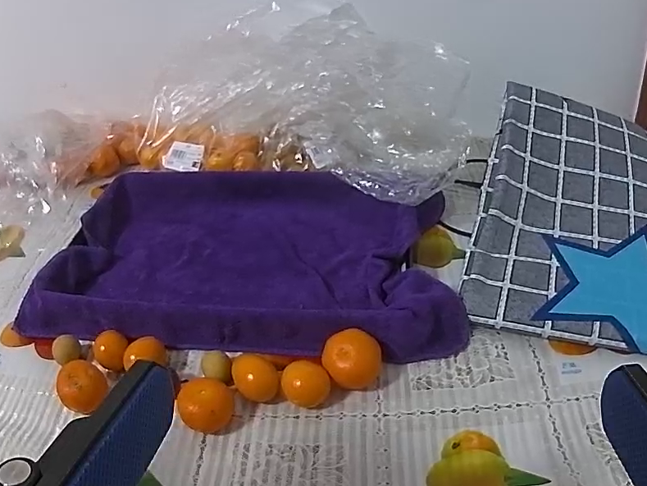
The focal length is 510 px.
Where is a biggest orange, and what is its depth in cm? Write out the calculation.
Position in the image: (353, 356)
Endpoints: (336, 333), (371, 383)
Size in the image = sqrt((371 - 336)^2 + (383 - 333)^2) = 61 px
Physical size: about 4.3 cm
Depth = focal length * physical size / size in the image = 510 * 4.3 / 61 = 36.0 cm
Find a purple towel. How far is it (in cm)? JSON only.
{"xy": [271, 263], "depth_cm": 45.6}
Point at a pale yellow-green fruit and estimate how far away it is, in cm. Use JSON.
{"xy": [467, 479], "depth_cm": 29.0}
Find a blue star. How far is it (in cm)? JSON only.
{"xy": [621, 286], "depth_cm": 40.7}
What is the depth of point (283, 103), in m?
0.597
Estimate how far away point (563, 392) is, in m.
0.345
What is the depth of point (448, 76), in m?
0.491
